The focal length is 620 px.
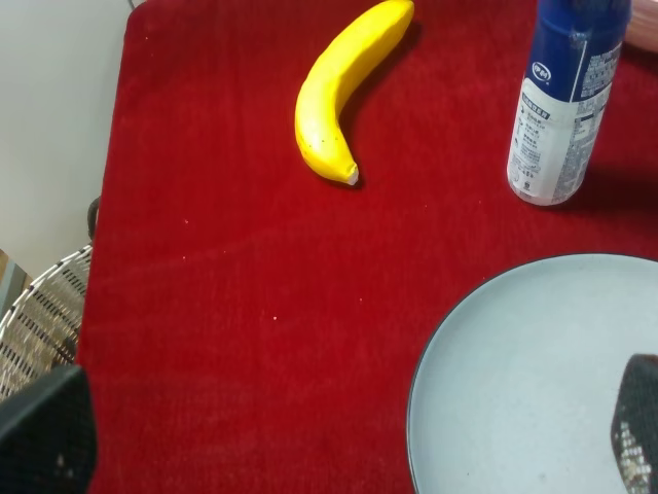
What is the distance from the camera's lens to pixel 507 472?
0.33 metres

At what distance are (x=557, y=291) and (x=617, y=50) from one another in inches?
5.47

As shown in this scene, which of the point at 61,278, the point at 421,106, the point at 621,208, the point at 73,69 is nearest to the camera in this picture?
the point at 621,208

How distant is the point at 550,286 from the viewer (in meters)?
0.38

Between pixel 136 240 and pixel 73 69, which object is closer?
pixel 136 240

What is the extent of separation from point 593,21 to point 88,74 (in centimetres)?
55.6

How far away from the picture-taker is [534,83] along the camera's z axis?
0.35 m

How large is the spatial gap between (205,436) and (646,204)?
319 mm

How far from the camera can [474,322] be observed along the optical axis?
0.37 meters

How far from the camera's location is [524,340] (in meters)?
0.37

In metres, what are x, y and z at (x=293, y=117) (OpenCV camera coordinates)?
(-0.028, -0.101, 0.501)

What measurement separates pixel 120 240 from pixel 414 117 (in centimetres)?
23.9

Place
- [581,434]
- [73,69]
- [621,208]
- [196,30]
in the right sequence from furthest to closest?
[73,69], [196,30], [621,208], [581,434]

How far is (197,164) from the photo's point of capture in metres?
0.48

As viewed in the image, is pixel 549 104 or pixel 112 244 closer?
pixel 549 104

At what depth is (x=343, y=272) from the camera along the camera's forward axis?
416 millimetres

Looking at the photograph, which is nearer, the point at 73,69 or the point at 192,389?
the point at 192,389

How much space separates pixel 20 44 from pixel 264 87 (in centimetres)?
31.2

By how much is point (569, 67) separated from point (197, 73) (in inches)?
12.86

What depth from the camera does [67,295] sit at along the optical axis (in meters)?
0.84

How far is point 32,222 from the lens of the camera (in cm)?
89.0

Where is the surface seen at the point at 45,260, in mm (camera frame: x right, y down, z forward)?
(-433, 26, 968)

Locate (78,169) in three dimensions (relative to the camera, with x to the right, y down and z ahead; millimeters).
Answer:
(-318, -95, 804)
